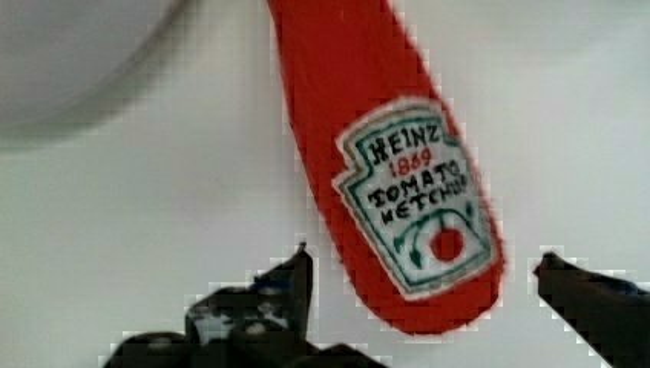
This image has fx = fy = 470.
the point at (x=106, y=181) camera depth: 21.6 centimetres.
depth to the point at (x=598, y=187): 21.2 centimetres.
Euclidean the point at (x=258, y=157)–the point at (x=106, y=181): 7.0 centimetres.
proximity winner the point at (x=532, y=45) vs the point at (x=583, y=284): The point at (x=583, y=284).
the point at (x=495, y=318) z-depth: 21.0 centimetres.
the point at (x=532, y=45) → the point at (x=598, y=187) length: 7.1 centimetres.
Distance (the point at (x=583, y=284), the point at (x=624, y=186)): 9.3 centimetres.
